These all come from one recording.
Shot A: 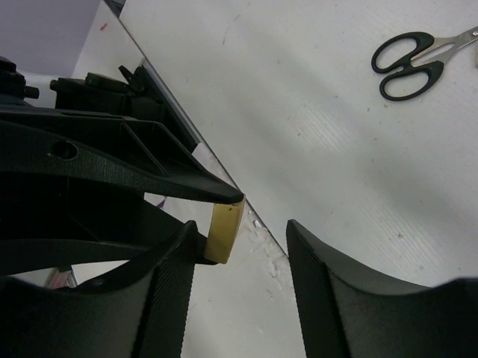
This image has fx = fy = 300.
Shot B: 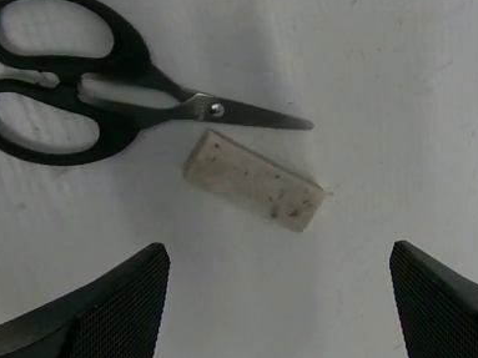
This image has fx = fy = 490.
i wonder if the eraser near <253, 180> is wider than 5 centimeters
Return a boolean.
false

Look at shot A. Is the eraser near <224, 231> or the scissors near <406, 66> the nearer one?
the eraser

